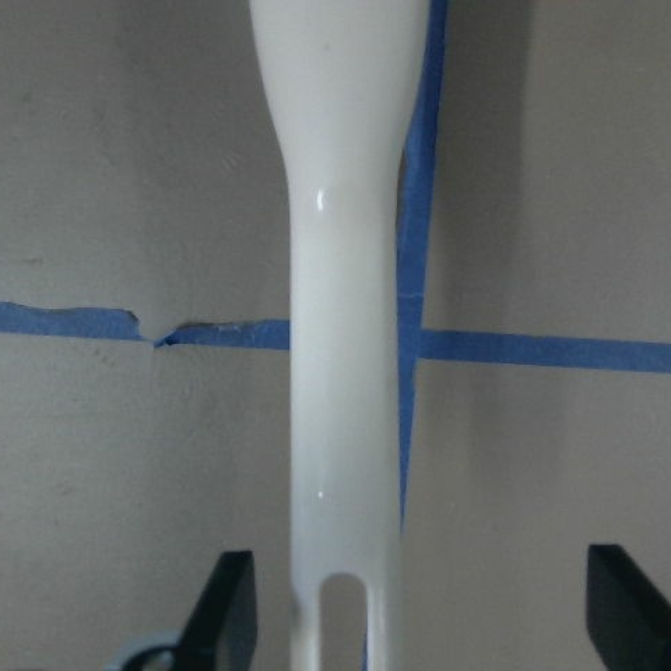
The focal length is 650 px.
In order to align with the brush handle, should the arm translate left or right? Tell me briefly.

Going by the photo, left.

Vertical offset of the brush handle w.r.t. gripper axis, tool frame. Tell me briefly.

It's 12 centimeters up.

